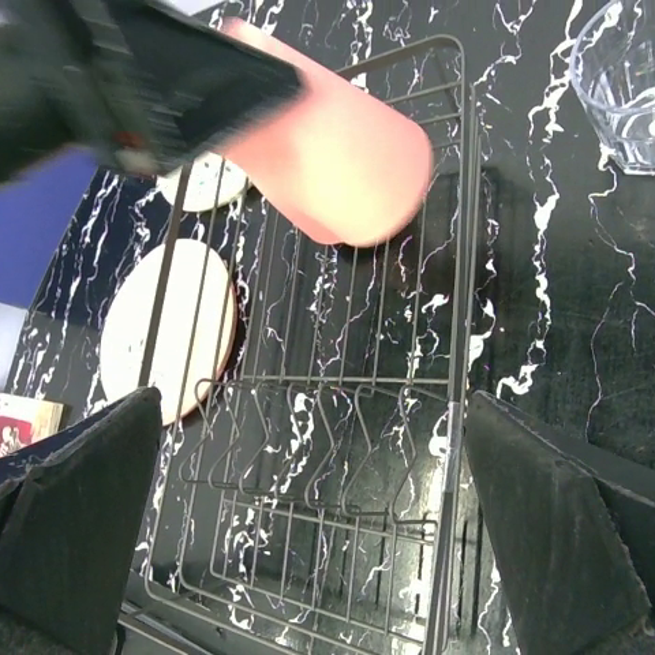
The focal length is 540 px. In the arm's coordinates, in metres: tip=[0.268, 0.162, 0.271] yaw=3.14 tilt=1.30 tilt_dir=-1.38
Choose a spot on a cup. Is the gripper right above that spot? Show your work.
Cup: pixel (652, 62)
Where the gripper would land: (537, 478)
Offset right in the picture ≈ 0.123 m
Offset up in the picture ≈ 0.273 m
Picture right, in the arm's axes = (cos(yaw), sin(yaw)) = (cos(3.14), sin(3.14)) = (-1.000, 0.002)
Picture up, in the arm's axes = (-sin(yaw), cos(yaw)) = (-0.002, -1.000)
Move = offset right × picture right + offset up × picture up = 0.123 × (-1.000, 0.002) + 0.273 × (-0.002, -1.000) = (-0.124, -0.273) m
New position = tip + move = (0.268, 0.162) + (-0.124, -0.273) = (0.144, -0.111) m
Distance to move = √((-0.124)² + (-0.273)²) = 0.300 m
Lined up (within 0.02 m)? 0.300 ≥ 0.02, so no
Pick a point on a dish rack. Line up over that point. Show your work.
Dish rack: pixel (303, 501)
Where the gripper would land: (537, 478)
Offset right in the picture ≈ -0.182 m
Offset up in the picture ≈ -0.007 m
Picture right, in the arm's axes = (cos(yaw), sin(yaw)) = (cos(3.14), sin(3.14)) = (-1.000, 0.002)
Picture up, in the arm's axes = (-sin(yaw), cos(yaw)) = (-0.002, -1.000)
Move = offset right × picture right + offset up × picture up = -0.182 × (-1.000, 0.002) + (-0.007) × (-0.002, -1.000) = (0.182, 0.007) m
New position = tip + move = (0.268, 0.162) + (0.182, 0.007) = (0.450, 0.169) m
Distance to move = √(0.182² + 0.007²) = 0.182 m
Lined up to begin with (within 0.02 m)? 0.182 ≥ 0.02, so no
